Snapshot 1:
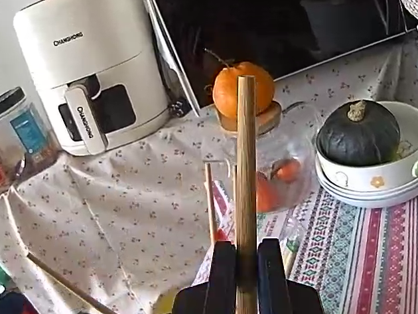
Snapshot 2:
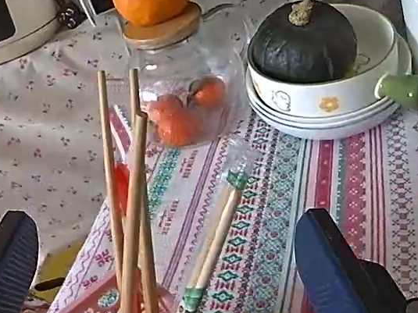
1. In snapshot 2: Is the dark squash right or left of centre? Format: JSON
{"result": "right"}
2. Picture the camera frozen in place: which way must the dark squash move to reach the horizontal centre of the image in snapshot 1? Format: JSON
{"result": "left"}
